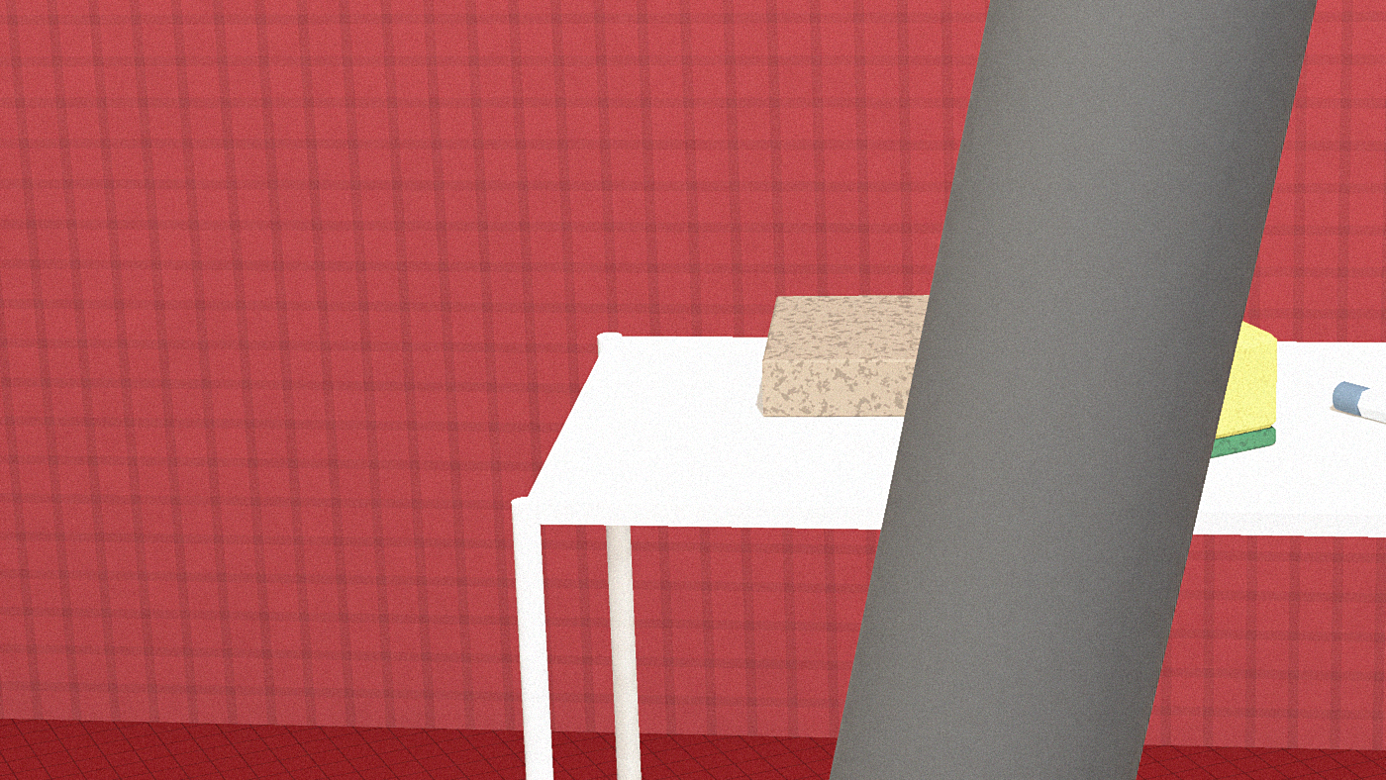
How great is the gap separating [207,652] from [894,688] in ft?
9.795

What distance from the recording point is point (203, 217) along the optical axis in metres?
3.400

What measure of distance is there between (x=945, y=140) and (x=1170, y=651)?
1.599 ft

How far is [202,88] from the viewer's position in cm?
336.3

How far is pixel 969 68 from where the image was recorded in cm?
326.6

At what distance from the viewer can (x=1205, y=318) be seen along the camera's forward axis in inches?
22.30

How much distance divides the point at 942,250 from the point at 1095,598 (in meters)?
0.055

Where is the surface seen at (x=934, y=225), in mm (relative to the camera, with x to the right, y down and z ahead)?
(200, -137, 3313)

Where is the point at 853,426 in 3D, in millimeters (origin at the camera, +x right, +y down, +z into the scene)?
(53, 12, 1311)

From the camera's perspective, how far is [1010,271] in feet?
1.850

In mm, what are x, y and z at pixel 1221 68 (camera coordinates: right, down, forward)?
(73, -44, 551)

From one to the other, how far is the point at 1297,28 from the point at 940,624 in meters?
0.100

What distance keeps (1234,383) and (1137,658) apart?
68.8cm

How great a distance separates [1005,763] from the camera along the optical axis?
1.911 feet

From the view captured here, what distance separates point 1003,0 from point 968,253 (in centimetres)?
3.6

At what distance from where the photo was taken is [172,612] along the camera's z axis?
3.524 metres

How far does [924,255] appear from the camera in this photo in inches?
130.82

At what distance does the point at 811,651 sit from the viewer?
3.452m
